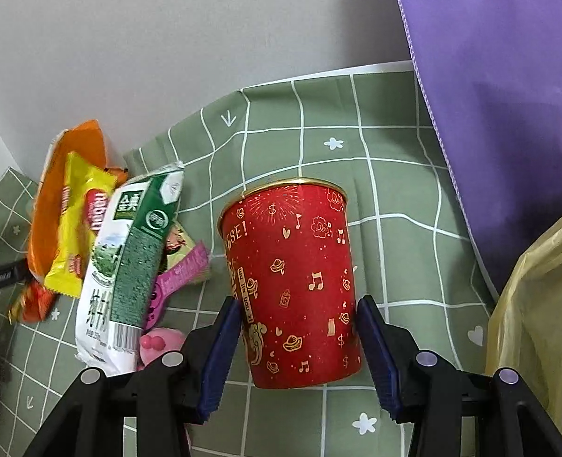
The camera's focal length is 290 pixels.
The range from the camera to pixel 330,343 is 4.1 inches.
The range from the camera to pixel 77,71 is 8.6 inches.
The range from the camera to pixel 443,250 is 6.1 inches.
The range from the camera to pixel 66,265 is 7.5 inches.
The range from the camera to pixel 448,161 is 6.1 inches.
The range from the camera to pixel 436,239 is 6.1 inches.
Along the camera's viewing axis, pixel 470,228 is 6.3 inches out.
